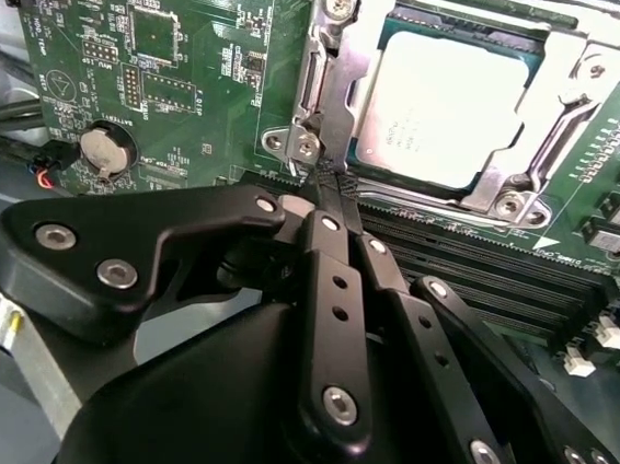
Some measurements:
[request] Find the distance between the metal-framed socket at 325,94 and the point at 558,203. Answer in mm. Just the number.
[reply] 85
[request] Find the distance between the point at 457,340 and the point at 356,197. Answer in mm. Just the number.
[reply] 68
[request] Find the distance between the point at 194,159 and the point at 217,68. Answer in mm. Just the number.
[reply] 39
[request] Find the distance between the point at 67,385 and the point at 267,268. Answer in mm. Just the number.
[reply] 55
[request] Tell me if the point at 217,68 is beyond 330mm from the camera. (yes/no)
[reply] No.
